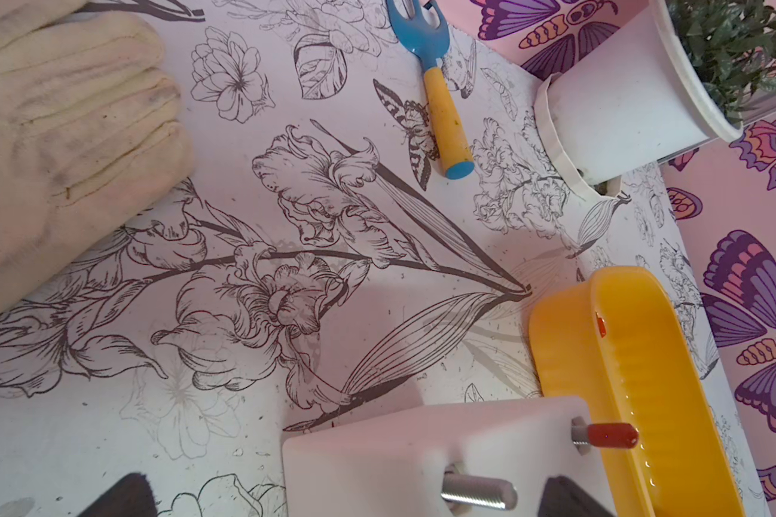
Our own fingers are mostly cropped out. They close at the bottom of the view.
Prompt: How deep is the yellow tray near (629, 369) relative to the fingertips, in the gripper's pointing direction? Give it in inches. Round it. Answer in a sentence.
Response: The approach depth from the fingertips to the yellow tray near (629, 369) is about 10in.

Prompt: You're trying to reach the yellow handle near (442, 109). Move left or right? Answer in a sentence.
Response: To reach the yellow handle near (442, 109), the hand has to go right.

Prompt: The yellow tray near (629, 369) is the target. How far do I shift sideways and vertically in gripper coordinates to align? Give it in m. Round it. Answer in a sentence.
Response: The alignment correction needed for the yellow tray near (629, 369) in the gripper frame is 0.29m to the right and 0.18m down.

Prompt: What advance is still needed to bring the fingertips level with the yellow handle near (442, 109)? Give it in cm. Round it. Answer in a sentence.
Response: For the fingertips to be even with the yellow handle near (442, 109), the arm must advance 32cm.

